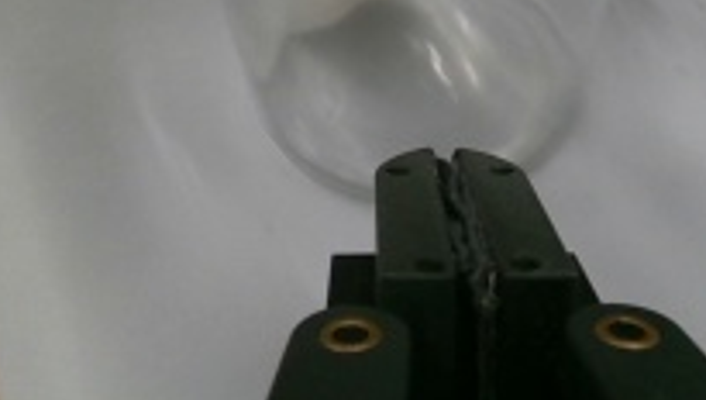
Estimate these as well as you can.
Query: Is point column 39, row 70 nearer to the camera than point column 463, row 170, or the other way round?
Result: Point column 463, row 170
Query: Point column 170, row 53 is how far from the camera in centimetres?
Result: 18.6 cm
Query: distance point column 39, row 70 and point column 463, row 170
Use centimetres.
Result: 13.0 cm
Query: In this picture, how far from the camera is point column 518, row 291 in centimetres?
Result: 7.1 cm
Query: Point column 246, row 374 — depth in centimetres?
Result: 14.2 cm
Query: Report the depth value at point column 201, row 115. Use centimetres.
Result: 17.6 cm
